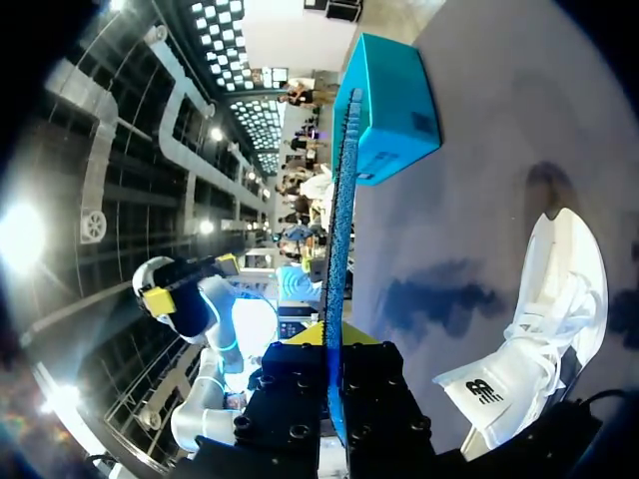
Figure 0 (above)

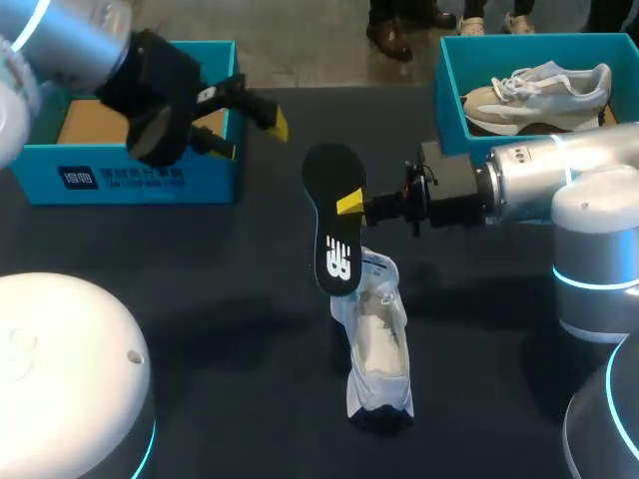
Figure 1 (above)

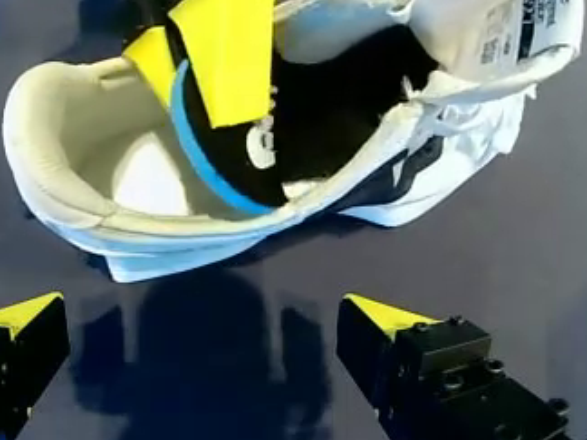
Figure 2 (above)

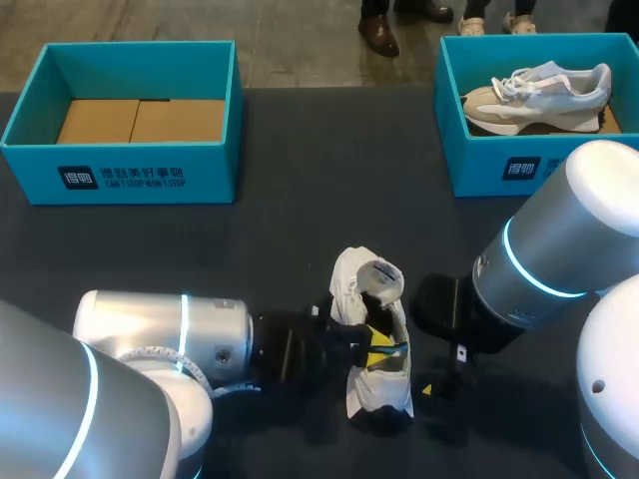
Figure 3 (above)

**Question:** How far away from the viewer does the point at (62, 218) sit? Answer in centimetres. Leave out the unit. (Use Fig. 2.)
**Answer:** 9.0

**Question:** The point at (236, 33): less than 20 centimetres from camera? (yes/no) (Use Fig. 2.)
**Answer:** yes

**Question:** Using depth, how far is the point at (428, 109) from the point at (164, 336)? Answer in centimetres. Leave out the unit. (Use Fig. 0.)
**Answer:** 625.0

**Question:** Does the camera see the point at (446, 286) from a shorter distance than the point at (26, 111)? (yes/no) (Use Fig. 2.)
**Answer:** no

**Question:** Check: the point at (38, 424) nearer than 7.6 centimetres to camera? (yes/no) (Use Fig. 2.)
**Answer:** no

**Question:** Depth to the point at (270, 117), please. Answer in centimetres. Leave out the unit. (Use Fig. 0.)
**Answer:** 637.9

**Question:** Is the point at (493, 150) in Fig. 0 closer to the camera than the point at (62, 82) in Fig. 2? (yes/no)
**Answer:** no

